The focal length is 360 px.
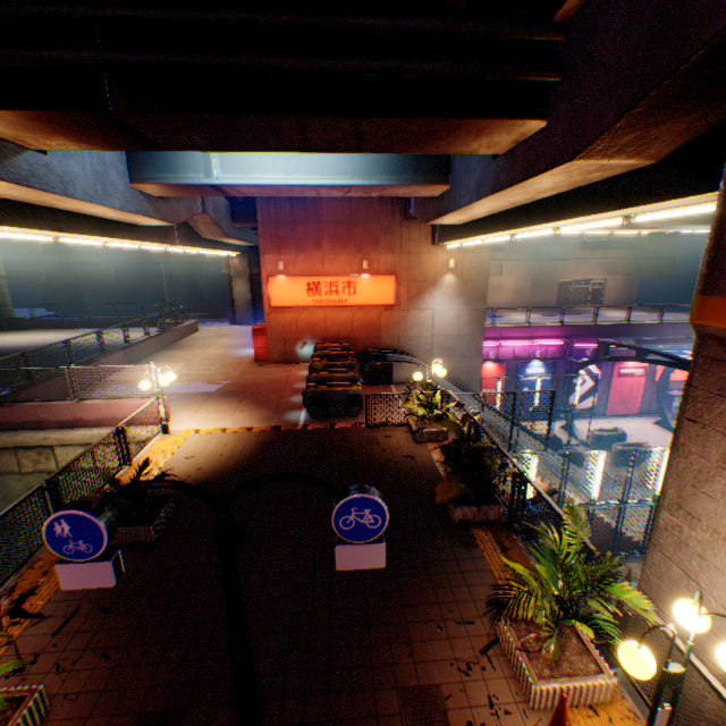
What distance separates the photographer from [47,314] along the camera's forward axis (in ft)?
142

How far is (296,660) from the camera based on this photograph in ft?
16.6

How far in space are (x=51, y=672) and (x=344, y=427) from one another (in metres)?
8.42

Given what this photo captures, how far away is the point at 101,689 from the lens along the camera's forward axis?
186 inches

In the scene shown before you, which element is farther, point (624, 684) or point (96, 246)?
point (96, 246)

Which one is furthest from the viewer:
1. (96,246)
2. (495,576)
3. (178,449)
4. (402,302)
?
(96,246)

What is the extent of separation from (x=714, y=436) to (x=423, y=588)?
15.4 ft

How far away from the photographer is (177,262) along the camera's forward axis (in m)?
42.6

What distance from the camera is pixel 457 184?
35.0 feet

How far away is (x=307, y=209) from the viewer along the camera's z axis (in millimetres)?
18375

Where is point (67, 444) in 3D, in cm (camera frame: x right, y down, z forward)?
(-990, 272, 1216)

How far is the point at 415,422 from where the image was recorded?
11.2m

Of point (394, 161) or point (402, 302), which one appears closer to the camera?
point (394, 161)

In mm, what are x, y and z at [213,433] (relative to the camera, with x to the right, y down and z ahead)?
(-4877, 2318, 11867)

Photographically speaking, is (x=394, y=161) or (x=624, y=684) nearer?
(x=624, y=684)

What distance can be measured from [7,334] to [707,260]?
42.2 m

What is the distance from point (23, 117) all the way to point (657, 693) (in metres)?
11.3

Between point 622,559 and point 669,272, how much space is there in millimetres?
47474

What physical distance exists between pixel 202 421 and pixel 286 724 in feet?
32.7

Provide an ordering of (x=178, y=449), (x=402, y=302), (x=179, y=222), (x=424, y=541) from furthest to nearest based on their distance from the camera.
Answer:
(x=402, y=302)
(x=179, y=222)
(x=178, y=449)
(x=424, y=541)

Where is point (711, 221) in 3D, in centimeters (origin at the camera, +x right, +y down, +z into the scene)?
(395, -160, 411)

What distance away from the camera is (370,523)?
3541 millimetres

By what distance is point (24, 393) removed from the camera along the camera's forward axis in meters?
13.2
